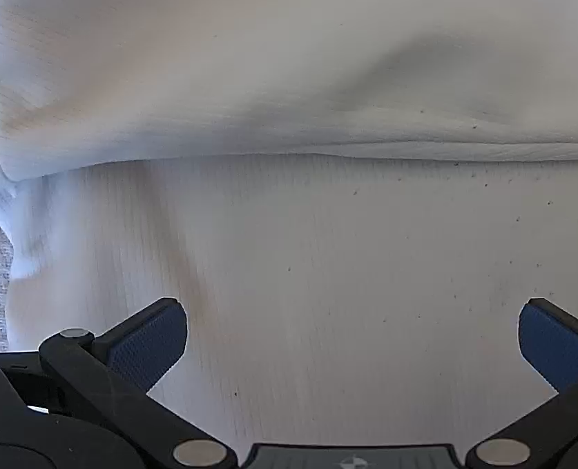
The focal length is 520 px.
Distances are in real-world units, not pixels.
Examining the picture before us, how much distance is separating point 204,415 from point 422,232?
9.8 cm

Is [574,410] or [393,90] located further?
[393,90]

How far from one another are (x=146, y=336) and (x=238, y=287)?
0.063m

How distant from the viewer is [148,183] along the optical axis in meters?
0.180

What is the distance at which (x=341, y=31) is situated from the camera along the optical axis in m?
0.159

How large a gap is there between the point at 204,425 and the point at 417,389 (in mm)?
72

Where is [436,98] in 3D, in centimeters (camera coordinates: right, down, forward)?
(5.0, -4.7, 16.9)

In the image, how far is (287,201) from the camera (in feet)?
0.590

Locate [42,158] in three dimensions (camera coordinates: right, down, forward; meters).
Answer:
(-0.082, -0.023, 0.156)

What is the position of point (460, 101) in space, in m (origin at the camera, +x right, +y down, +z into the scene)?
(0.060, -0.047, 0.171)

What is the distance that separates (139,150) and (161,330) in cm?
6.7

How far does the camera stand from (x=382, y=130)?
169 mm

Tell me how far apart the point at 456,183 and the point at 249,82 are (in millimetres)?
83

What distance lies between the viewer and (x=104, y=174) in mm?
176

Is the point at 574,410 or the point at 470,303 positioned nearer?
the point at 574,410

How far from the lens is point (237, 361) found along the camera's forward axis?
16.8 cm

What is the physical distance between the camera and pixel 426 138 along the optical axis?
0.568 ft

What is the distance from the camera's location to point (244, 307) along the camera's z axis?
172 mm

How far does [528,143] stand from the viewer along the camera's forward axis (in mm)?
177

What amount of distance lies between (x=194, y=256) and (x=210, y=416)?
0.054 meters
